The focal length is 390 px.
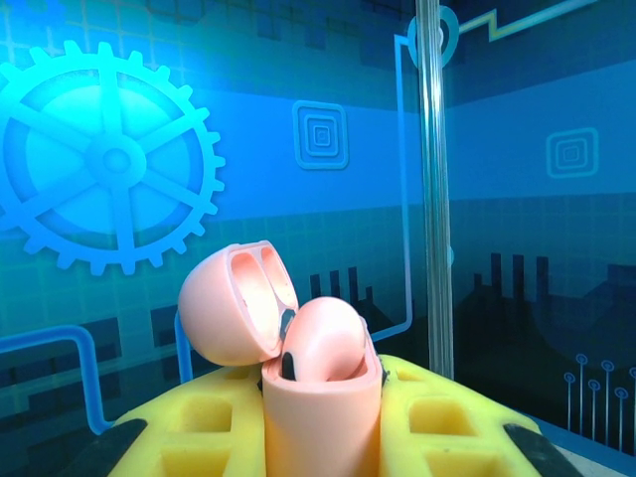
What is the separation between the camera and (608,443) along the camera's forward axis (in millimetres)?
627

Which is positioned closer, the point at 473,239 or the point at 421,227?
the point at 473,239

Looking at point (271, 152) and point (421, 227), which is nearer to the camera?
point (271, 152)

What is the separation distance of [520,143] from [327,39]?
0.391m

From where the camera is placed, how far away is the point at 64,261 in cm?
46.0

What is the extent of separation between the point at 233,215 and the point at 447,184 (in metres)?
0.468

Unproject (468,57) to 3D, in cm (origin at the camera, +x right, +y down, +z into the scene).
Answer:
(29.5, -35.4, 75.2)

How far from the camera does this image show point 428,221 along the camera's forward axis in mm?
833

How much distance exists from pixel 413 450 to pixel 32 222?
0.518 m

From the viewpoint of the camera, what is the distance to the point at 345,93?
27.74 inches

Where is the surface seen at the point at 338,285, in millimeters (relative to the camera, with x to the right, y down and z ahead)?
(37, 87, 708)

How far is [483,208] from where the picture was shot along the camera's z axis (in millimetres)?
760

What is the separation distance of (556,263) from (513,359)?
210mm

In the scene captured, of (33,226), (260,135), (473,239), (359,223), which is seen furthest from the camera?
(473,239)

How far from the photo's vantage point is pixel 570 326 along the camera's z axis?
0.655 metres

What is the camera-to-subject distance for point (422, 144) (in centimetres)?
82.1

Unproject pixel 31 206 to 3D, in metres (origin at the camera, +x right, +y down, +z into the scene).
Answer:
(-0.330, -0.036, 0.440)

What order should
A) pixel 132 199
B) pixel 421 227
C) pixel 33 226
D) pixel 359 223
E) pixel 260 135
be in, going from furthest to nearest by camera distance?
pixel 421 227, pixel 359 223, pixel 260 135, pixel 132 199, pixel 33 226

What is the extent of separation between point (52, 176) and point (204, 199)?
0.185 meters

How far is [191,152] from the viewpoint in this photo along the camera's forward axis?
547mm

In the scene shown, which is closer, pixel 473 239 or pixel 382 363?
pixel 382 363

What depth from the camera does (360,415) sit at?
0.063m

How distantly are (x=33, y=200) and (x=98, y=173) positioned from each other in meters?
0.076
